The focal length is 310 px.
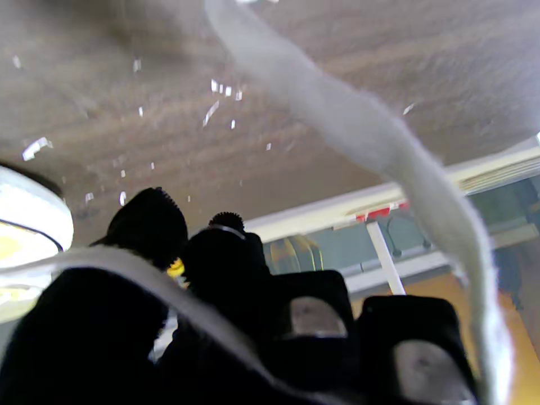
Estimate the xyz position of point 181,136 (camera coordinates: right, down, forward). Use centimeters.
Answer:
(-6.0, -4.4, 20.8)

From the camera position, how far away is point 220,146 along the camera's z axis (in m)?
0.236

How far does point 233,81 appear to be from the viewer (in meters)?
0.172

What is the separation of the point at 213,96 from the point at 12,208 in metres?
0.134

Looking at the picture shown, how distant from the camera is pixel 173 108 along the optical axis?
0.178 m

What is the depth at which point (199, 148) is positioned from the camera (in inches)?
9.08

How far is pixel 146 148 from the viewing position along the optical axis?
0.209 m

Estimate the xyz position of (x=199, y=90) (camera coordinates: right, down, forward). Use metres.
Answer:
(-0.039, -0.061, 0.171)

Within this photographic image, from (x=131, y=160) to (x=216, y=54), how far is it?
10.7 cm

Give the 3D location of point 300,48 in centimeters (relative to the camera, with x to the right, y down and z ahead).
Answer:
(1.6, -8.0, 16.5)

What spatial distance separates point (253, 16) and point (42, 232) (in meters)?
0.186

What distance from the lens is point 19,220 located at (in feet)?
0.585

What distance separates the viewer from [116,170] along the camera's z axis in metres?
0.224

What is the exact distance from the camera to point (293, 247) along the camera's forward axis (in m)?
0.525

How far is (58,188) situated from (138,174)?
5.6 cm

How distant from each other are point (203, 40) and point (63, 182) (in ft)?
0.500

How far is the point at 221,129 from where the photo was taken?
214 millimetres
